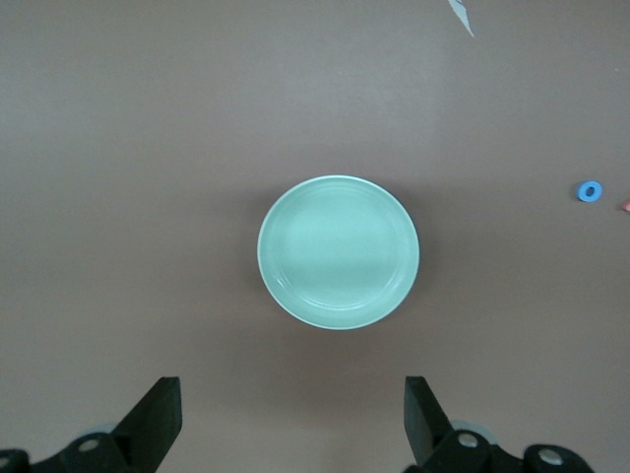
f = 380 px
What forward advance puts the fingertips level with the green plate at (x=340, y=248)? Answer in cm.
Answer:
It's 32.4 cm.
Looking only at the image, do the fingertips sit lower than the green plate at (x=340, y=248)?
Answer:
Yes.
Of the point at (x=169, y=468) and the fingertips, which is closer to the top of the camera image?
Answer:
The fingertips are closer to the top edge than the point at (x=169, y=468).
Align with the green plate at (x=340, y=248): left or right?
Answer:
Pretty sure it's right.
